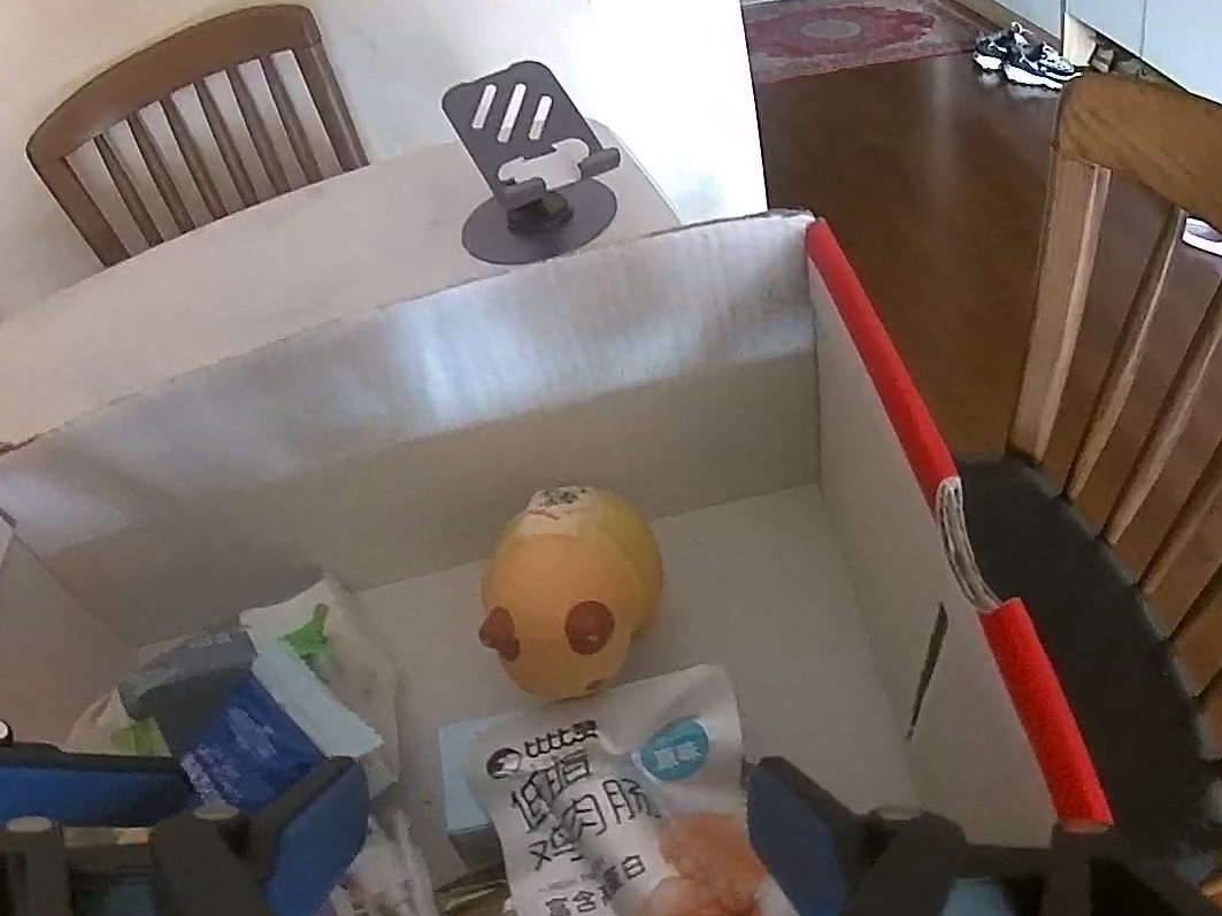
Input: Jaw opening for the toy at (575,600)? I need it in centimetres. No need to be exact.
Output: approximately 4 centimetres
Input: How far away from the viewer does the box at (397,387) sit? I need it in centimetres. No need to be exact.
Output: approximately 24 centimetres
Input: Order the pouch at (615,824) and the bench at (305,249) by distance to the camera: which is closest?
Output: the pouch
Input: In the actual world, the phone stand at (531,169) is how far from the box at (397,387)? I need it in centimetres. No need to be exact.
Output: approximately 19 centimetres
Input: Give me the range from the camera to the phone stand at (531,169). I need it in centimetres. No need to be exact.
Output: approximately 36 centimetres
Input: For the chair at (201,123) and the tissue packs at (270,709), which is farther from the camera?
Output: the chair
